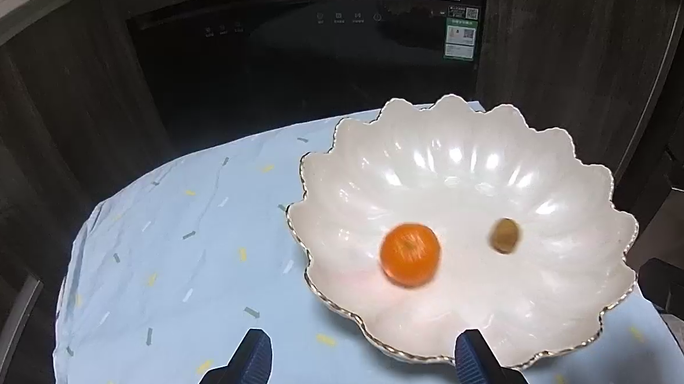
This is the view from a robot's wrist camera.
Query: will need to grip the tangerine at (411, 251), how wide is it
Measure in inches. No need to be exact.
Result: 2
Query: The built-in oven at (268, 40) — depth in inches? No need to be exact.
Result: 19
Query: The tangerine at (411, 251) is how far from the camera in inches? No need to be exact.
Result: 10
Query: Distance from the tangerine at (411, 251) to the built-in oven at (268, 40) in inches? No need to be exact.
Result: 17
